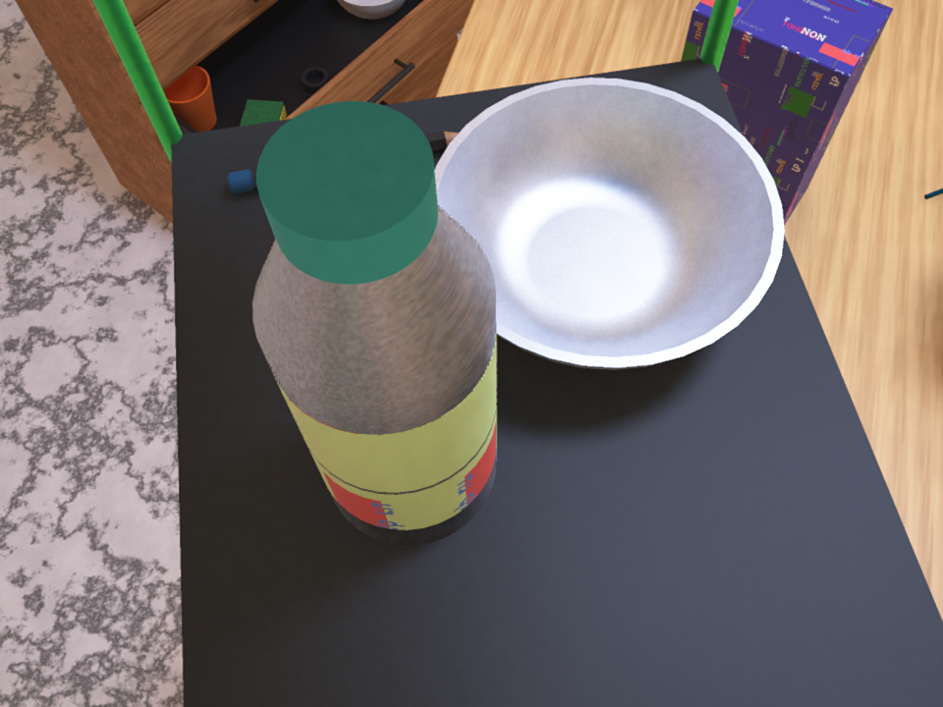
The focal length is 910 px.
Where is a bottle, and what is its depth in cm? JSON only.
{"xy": [378, 322], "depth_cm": 16.7}
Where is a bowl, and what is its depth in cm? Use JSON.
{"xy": [614, 220], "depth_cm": 30.9}
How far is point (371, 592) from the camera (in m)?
0.256
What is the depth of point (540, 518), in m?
0.265
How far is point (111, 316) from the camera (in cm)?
169.8
